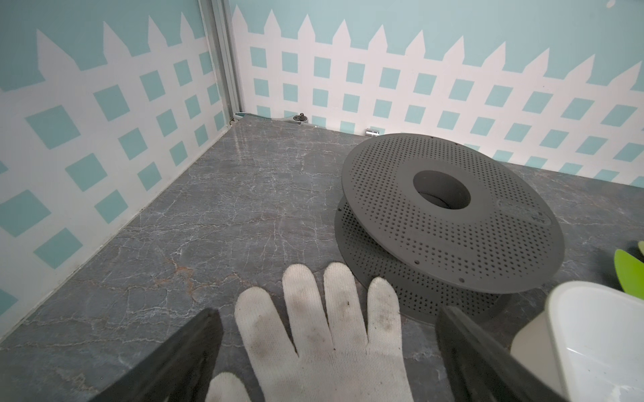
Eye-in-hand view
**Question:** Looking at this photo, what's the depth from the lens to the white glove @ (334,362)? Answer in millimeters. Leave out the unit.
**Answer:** 163

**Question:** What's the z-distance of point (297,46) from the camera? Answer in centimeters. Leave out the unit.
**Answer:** 38.4

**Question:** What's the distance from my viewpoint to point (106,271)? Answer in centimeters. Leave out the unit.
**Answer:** 20.4

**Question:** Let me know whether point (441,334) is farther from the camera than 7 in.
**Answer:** no

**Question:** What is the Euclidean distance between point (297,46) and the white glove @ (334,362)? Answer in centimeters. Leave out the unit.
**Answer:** 41.9

